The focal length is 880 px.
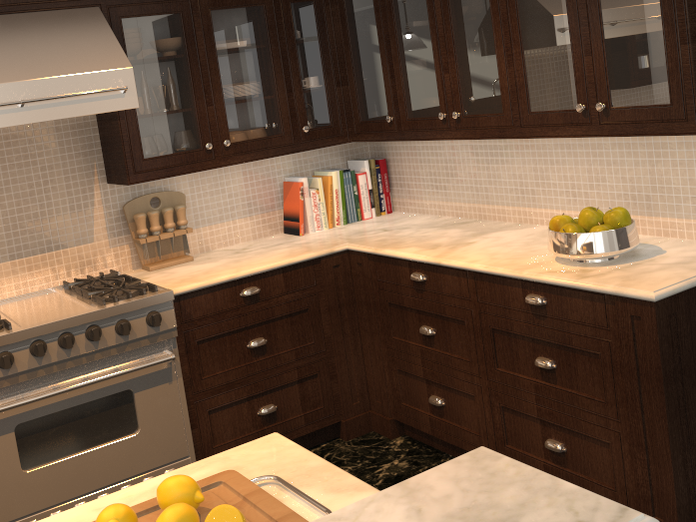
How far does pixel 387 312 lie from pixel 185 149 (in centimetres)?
118

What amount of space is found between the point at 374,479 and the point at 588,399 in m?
1.10

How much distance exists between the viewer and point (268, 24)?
4.13 metres

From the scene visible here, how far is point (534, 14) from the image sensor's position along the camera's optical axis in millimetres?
3254

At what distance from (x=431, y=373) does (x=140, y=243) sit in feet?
4.75

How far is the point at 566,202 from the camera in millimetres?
3764

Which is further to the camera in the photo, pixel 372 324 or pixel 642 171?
pixel 372 324

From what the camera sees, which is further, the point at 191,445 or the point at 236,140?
the point at 236,140

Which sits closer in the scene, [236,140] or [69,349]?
[69,349]

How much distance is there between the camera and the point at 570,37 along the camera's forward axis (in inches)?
124

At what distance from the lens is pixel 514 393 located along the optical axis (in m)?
3.40

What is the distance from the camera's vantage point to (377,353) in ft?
13.5

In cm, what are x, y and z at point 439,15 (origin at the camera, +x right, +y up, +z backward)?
(39, 104, -368)

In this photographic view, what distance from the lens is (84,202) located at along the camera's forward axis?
159 inches

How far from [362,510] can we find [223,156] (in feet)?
9.81

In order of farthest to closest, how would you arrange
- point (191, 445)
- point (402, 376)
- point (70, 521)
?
point (402, 376) > point (191, 445) > point (70, 521)

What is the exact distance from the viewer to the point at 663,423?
9.30 ft

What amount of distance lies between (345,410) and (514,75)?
5.77ft

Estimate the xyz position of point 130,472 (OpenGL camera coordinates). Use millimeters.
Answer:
(-884, -853, -3651)

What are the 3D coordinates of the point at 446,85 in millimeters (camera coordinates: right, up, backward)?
(426, 754, -3755)

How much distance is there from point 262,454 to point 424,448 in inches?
86.6

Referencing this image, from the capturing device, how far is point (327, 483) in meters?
1.78

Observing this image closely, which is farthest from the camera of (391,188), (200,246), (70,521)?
(391,188)
